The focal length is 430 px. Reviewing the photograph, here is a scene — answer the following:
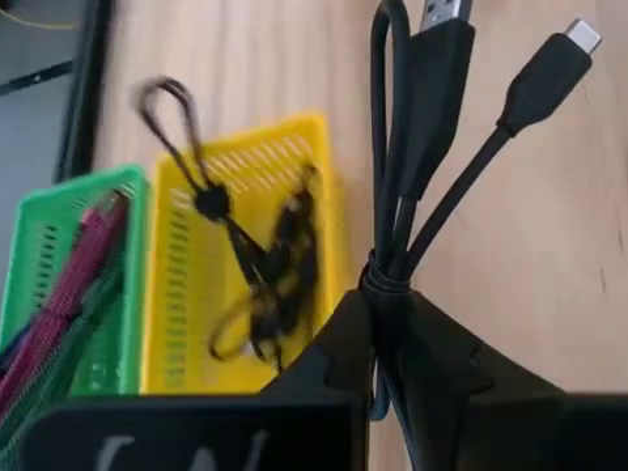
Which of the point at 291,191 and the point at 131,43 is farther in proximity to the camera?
the point at 131,43

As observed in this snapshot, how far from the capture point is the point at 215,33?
0.347 m

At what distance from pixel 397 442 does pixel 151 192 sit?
0.200 m

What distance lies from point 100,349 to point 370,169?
0.648 feet

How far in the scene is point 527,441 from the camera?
0.133 feet

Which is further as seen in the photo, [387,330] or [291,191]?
[291,191]

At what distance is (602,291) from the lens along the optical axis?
191mm

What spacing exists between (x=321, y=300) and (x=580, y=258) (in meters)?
0.139

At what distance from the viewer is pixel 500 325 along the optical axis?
207 millimetres

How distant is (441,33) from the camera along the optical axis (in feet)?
0.287

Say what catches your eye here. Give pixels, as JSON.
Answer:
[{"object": "yellow mesh plastic basket", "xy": [226, 249]}, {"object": "bundled black USB cable", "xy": [429, 144]}]

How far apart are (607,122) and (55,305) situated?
1.062 ft

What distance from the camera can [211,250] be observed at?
0.917 feet

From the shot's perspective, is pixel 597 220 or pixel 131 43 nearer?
pixel 597 220

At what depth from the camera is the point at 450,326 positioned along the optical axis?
3.20 inches

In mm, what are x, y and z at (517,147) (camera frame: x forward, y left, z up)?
(224, -112, 48)

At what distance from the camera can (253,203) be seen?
0.288m

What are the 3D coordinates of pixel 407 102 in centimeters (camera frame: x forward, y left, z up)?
(9.0, -2.0, 2.9)
